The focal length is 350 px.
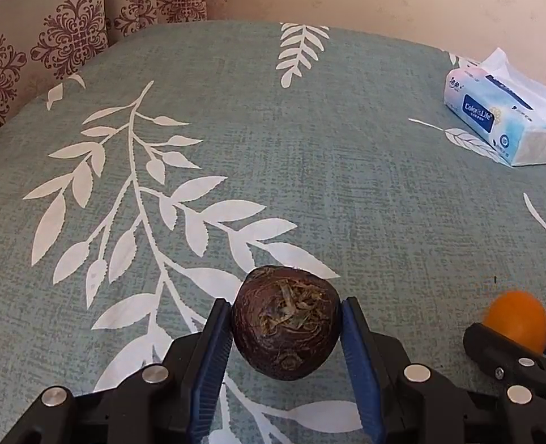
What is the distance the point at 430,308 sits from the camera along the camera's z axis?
17.0cm

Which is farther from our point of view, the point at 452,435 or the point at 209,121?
the point at 209,121

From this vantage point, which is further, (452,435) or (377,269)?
(377,269)

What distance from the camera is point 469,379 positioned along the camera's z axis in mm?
140

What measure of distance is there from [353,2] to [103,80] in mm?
859

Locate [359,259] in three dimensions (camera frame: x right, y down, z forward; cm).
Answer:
(4.9, 2.1, 19.2)

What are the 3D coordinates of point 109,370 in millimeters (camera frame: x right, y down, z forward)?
(-75, 67, 136)

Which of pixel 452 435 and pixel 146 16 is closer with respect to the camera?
pixel 452 435

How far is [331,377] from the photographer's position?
0.471ft

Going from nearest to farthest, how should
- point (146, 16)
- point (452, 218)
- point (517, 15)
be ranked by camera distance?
point (452, 218)
point (146, 16)
point (517, 15)

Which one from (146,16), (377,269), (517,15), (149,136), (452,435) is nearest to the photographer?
(452,435)

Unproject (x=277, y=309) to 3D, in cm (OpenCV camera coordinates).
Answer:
(0.1, 2.7, 10.7)

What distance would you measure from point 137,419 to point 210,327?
4.1 cm

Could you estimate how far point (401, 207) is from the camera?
0.22 m

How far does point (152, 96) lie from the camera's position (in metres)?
0.31

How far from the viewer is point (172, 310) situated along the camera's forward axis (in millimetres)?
162

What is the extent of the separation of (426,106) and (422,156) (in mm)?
111

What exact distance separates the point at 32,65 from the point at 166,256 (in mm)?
395

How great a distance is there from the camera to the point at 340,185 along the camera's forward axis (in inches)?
9.18

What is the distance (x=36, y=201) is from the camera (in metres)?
0.20

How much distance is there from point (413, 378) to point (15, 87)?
519mm

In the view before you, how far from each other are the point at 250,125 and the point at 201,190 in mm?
86

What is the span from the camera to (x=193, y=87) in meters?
0.33
